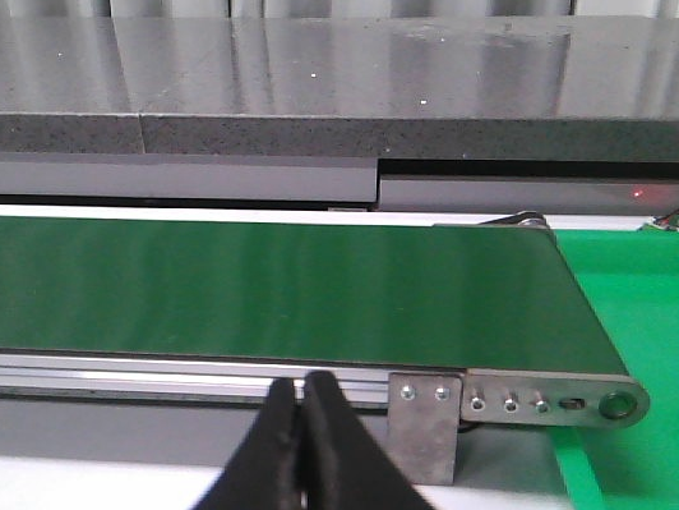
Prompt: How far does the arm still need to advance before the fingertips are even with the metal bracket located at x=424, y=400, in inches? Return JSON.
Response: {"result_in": 6.1}

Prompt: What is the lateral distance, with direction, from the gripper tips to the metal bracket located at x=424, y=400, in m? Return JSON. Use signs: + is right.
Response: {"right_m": 0.056}

